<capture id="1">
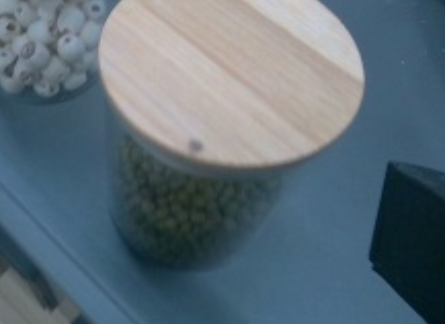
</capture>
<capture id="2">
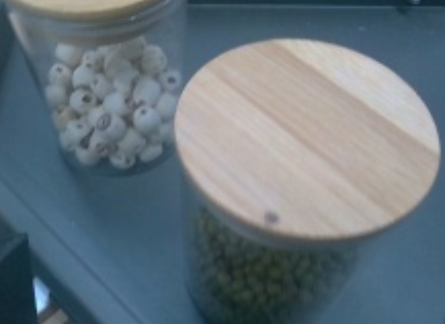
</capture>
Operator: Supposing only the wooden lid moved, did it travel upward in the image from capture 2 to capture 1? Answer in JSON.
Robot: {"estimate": "yes"}
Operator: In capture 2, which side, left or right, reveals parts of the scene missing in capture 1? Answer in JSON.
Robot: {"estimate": "left"}
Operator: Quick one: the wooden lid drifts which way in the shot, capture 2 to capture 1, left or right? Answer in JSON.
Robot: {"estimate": "left"}
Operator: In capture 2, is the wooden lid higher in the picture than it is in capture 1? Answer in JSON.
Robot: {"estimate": "no"}
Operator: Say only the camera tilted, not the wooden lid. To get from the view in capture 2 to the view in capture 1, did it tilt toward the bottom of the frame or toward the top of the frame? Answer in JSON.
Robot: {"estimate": "toward the bottom of the frame"}
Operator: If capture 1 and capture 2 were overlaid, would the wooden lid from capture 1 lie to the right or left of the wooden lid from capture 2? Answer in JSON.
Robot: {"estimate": "left"}
